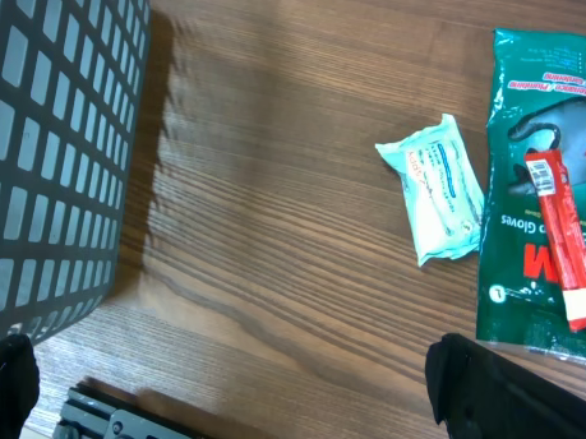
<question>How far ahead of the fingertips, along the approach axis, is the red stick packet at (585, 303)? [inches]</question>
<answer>8.1 in</answer>
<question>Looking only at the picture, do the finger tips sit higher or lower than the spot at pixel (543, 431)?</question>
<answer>higher</answer>
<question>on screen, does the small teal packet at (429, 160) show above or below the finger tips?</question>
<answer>above</answer>
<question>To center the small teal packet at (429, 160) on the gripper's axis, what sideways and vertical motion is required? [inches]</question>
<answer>6.6 in right, 1.9 in down</answer>
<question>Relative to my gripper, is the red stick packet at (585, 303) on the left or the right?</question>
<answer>right</answer>
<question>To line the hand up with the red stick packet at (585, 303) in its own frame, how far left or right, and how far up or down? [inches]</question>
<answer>11.5 in right, 5.9 in down</answer>
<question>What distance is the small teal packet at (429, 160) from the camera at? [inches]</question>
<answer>14.2 in</answer>
